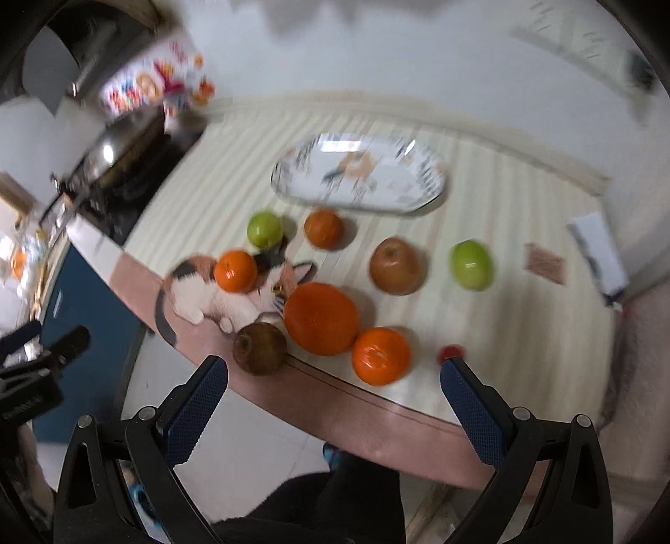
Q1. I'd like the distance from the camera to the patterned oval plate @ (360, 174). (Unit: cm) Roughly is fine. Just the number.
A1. 39

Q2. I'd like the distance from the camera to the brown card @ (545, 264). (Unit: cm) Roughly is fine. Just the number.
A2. 29

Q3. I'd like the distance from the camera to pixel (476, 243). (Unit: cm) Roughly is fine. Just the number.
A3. 28

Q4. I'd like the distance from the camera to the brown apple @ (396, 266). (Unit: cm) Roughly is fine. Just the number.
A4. 28

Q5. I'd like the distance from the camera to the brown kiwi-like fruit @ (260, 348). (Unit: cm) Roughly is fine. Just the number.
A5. 28

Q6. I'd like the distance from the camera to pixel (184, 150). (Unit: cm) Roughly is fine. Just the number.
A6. 57

